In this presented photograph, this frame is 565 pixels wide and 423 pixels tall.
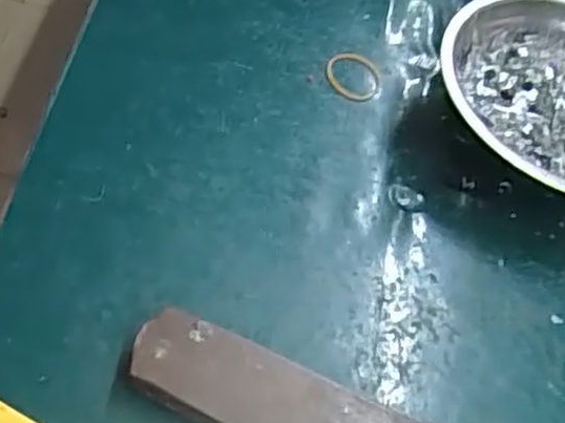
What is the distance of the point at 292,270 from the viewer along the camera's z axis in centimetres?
32.3

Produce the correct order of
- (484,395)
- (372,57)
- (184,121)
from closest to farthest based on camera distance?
(484,395) < (184,121) < (372,57)

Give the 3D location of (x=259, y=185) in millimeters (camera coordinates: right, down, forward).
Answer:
(-12, -13, 342)

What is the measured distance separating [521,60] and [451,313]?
0.147 meters

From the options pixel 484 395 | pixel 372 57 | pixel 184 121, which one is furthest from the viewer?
pixel 372 57

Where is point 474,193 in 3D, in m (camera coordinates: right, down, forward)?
(0.091, -0.010, 0.360)

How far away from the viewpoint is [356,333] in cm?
31.3

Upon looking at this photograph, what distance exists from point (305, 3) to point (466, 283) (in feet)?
0.589

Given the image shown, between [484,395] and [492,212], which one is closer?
[484,395]

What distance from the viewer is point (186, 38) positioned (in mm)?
384

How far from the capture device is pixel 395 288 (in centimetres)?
32.7

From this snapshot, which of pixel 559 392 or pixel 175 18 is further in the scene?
pixel 175 18

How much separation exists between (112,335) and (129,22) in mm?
185

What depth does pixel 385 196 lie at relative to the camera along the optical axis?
13.80 inches

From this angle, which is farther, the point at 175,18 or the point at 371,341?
the point at 175,18

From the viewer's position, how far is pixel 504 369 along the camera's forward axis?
0.319 metres

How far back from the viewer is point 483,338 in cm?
32.4

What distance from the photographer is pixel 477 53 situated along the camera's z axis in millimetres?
379

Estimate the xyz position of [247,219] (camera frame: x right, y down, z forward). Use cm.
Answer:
(-1.7, 0.4, 33.2)

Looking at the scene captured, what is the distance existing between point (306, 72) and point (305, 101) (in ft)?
0.062

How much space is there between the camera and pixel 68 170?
32.6 cm

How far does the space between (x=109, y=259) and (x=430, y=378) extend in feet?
0.468

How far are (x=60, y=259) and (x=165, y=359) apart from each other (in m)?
0.069
